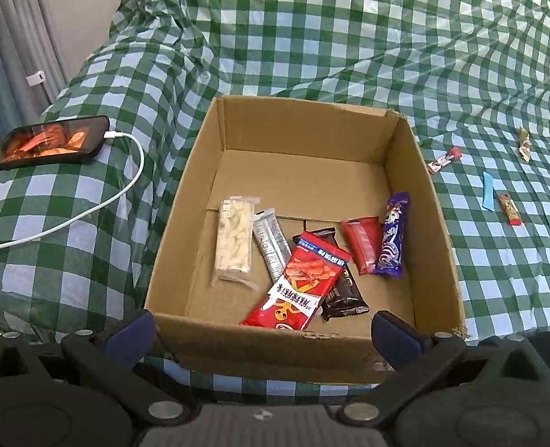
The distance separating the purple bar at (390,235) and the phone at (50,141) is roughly four hundred thirty-seven millimetres.
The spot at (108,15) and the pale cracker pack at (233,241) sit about eight hundred fifty-eight millimetres from each other.
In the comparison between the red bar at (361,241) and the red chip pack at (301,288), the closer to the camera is the red chip pack.
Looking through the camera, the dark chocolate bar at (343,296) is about three hundred sixty-two millimetres away.
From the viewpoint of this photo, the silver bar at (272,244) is four hundred twelve millimetres away.
